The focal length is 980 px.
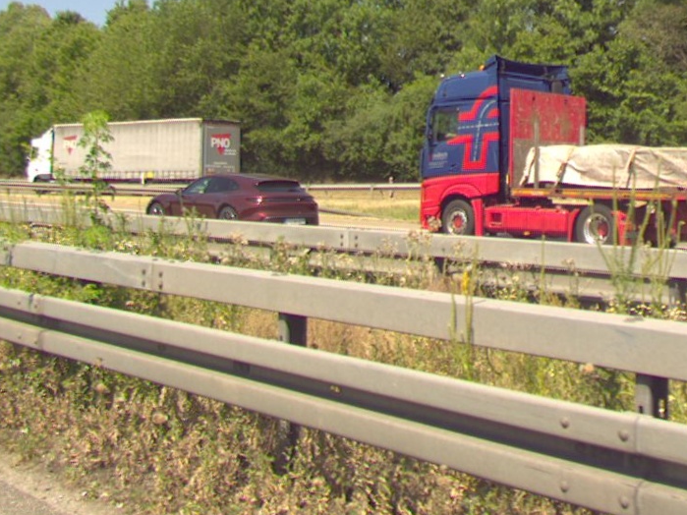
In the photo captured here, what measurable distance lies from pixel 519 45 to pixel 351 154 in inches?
490

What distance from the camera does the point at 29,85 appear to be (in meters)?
83.9

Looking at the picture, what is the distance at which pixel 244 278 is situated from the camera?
31.4ft

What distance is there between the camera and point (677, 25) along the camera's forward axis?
45070 millimetres

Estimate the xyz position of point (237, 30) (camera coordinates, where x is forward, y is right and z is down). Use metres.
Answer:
(64.52, -6.82, -14.30)

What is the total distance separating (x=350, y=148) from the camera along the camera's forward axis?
57.5 metres

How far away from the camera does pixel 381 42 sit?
59.5m

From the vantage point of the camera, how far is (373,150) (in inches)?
2214

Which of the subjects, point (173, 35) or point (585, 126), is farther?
point (173, 35)

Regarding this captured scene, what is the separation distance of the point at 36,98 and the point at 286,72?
98.8ft

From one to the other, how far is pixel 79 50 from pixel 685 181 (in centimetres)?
7139

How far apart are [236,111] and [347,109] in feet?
23.1

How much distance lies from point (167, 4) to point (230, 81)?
9849mm

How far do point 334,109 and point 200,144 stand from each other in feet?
30.8

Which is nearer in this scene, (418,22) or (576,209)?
(576,209)

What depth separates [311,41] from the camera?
211ft

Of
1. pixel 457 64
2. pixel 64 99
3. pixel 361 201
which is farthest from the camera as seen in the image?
pixel 64 99

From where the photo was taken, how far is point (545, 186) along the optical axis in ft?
62.5

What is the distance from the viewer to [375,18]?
2333 inches

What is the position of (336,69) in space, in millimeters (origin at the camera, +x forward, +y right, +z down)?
(64474, -459, -11962)

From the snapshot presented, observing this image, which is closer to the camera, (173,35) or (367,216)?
(367,216)

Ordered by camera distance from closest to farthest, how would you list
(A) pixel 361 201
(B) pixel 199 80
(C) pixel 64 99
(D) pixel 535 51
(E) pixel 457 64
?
1. (A) pixel 361 201
2. (D) pixel 535 51
3. (E) pixel 457 64
4. (B) pixel 199 80
5. (C) pixel 64 99

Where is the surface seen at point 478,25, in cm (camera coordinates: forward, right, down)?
(5960, 827, -1400)
